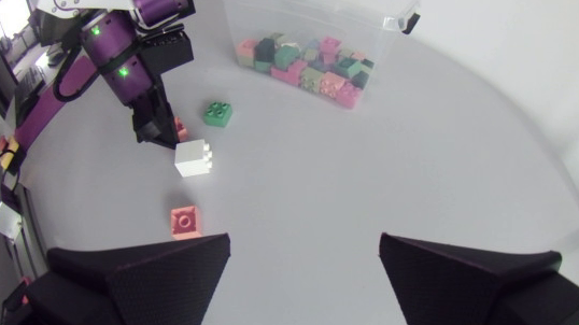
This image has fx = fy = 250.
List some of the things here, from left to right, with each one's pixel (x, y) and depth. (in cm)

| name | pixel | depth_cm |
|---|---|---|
| pink toy brick | [182, 132] | 30.9 |
| pink toy brick | [186, 223] | 24.5 |
| white toy brick | [192, 157] | 27.1 |
| green toy brick | [217, 114] | 31.9 |
| pink toy brick | [246, 47] | 35.8 |
| green toy brick | [264, 67] | 38.0 |
| green toy brick | [286, 55] | 33.3 |
| pink toy brick | [292, 75] | 36.6 |
| green toy brick | [310, 81] | 35.8 |
| green toy brick | [310, 55] | 30.9 |
| pink toy brick | [328, 45] | 27.7 |
| pink toy brick | [332, 83] | 33.7 |
| green toy brick | [348, 68] | 29.5 |
| pink toy brick | [349, 94] | 33.8 |
| green toy brick | [359, 81] | 30.6 |

